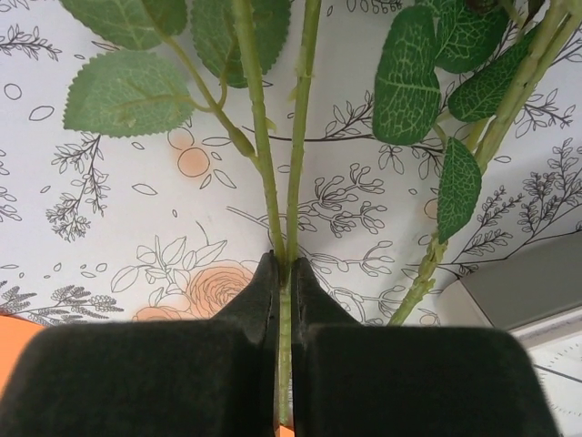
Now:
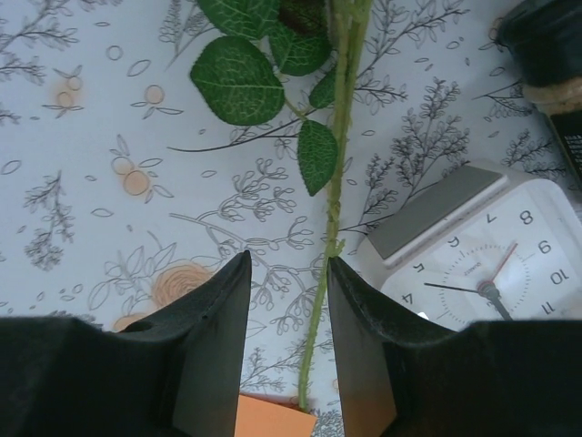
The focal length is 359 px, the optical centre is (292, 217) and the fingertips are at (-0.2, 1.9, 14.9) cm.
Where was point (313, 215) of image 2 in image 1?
[400, 242]
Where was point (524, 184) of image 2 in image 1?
out of view
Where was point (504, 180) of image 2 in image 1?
out of view
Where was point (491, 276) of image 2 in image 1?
out of view
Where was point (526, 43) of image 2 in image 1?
out of view
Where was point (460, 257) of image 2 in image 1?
out of view
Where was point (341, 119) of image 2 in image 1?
[492, 143]
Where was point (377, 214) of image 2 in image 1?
[478, 256]
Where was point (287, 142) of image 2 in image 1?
[396, 150]
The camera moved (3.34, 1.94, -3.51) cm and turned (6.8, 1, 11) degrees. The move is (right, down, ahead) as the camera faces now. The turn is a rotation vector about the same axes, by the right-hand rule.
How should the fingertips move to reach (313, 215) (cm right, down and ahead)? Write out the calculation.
Match in image 1: (400, 242)
Lens distortion: small
Without the rotation = (400, 242) rotated by (-6.8, -1, -11) degrees = (401, 264)
Disparity in x = 401 - 313 = 88 px
Pixels from centre = 401 - 292 = 109 px
Depth = (focal length · move right - pixels from centre · move ahead) / disparity = (359 · 3.34 - 109 · (-3.51)) / 88 = (1199.06 - (-382.59)) / 88 = 1581.65 / 88 = 18.0 cm
Right of the camera = (x - centre x) · depth / focal length = (313 - 292) · 18.0 / 359 = 1.1 cm
Down from the camera = (y - centre y) · depth / focal length = (215 - 217) · 18.0 / 359 = -0.1 cm
From the fingertips = (right, down, depth) - fingertips = (1.1, -0.1, 18.0) - (-0.2, 1.9, 14.9) = (1.3, -2.0, 3.1) cm
Is that point where the fingertips would close? no
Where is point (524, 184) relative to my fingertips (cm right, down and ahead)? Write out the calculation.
Match in image 1: out of view, so can't triangulate
Estimated depth ≈ 13.1 cm
Right of the camera = (x - centre x) · depth / focal length = (524 - 292) · 13.1 / 359 = 8.5 cm
Down from the camera = (y - centre y) · depth / focal length = (184 - 217) · 13.1 / 359 = -1.2 cm
From the fingertips = (right, down, depth) - fingertips = (8.5, -1.2, 13.1) - (-0.2, 1.9, 14.9) = (8.7, -3.1, -1.8) cm
Is that point where the fingertips would close? no
